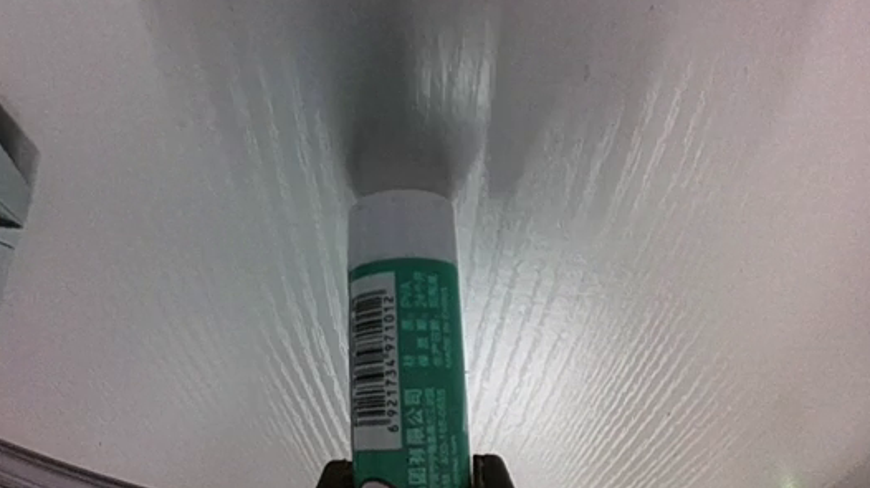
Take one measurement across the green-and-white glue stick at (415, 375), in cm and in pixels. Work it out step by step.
Physical size ≈ 1.8 cm
Edges: (351, 380), (464, 373)
Size in the image = √((464 - 351)² + (380 - 373)²) = 113 px
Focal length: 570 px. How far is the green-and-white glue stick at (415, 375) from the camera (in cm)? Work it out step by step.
Distance from the camera = focal length × physical size / size in the image = 570 × 1.8 / 113 = 9.1 cm
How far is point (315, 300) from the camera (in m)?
0.133
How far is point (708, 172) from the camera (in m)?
0.096
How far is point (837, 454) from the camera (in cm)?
18.7
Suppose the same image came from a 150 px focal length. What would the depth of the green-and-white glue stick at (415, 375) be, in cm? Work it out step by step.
Distance from the camera = focal length × physical size / size in the image = 150 × 1.8 / 113 = 2.4 cm
